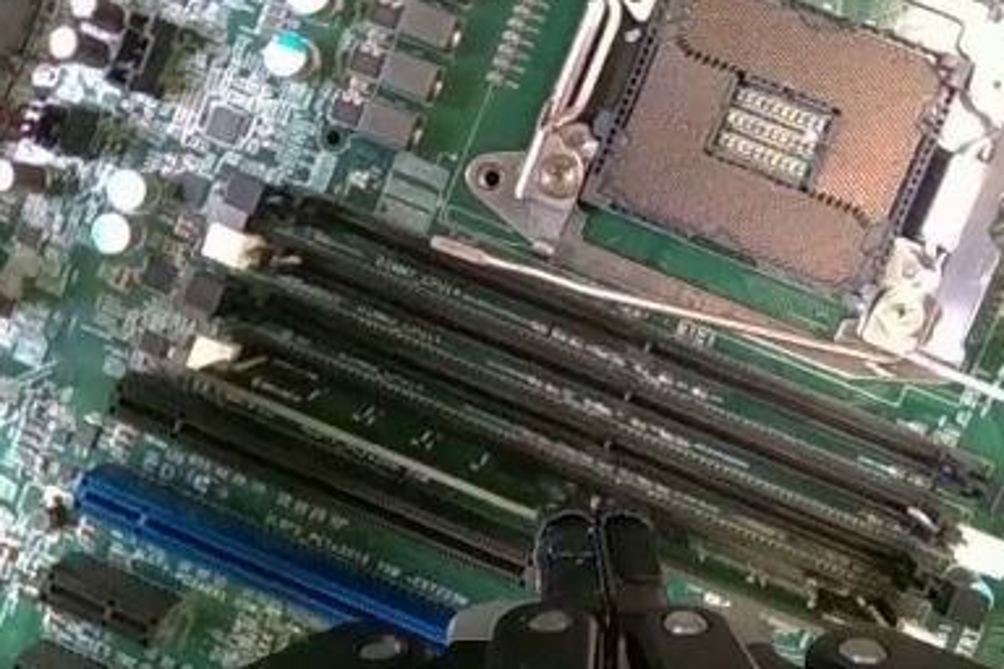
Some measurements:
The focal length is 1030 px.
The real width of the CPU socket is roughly 59 millimeters.
